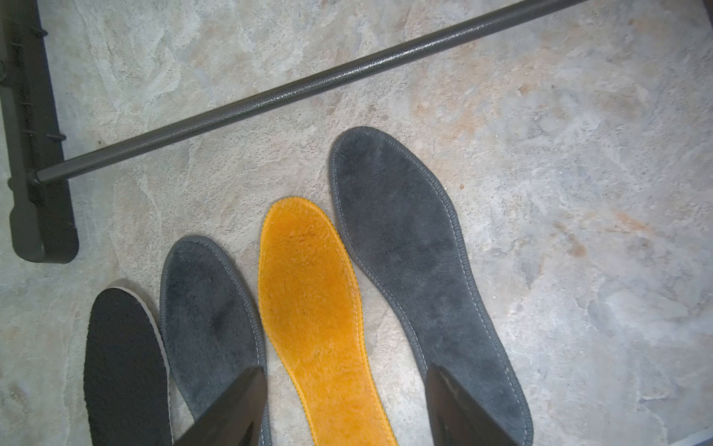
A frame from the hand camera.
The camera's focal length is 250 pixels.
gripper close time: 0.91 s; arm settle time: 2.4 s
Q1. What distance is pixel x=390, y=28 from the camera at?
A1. Relative to the camera, pixel x=390, y=28 sits at a depth of 21 centimeters.

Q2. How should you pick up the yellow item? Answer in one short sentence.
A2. Pinch it gently by its edges, since it is thin and flat and probably bends easily.

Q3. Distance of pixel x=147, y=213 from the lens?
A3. Pixel x=147, y=213 appears at a camera distance of 22 centimeters.

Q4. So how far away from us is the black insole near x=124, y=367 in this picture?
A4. The camera is separated from the black insole near x=124, y=367 by 20 centimeters.

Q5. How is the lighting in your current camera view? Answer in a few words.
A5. Fairly even, with darker corners.

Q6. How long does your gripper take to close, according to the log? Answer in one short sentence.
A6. The gripper takes 0.91 s to close.

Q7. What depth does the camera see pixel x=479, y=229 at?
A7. Judging by eye, pixel x=479, y=229 is 19 centimeters from the camera.

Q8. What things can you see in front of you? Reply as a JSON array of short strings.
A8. ["yellow insole", "two dark grey insoles", "black insole with a pale edge", "dark metal rod", "black plastic bracket", "stone-patterned floor", "gripper fingertips"]

